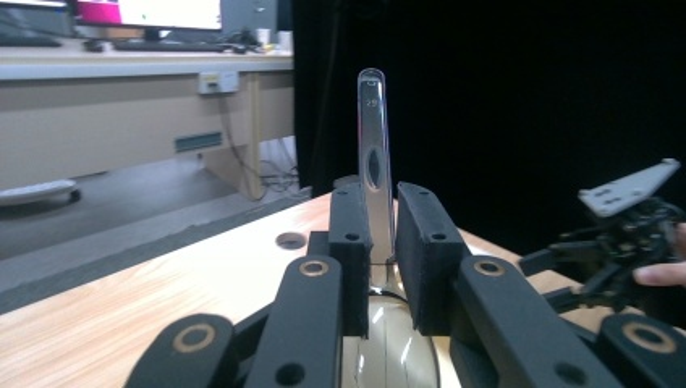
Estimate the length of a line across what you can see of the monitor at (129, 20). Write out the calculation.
True size ≈ 59.3 cm
Endpoints: (75, 20), (220, 20)
Apparent size = 220 - 75 = 145 px
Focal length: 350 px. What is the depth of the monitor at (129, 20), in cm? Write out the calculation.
Depth = focal length * true size / apparent size = 350 * 59.3 / 145 = 143.1 cm
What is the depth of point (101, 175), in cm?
190.5
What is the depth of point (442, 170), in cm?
135.3
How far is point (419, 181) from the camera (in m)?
1.455
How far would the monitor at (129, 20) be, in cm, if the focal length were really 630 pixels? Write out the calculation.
Depth = focal length * true size / apparent size = 630 * 59.3 / 145 = 257.6 cm
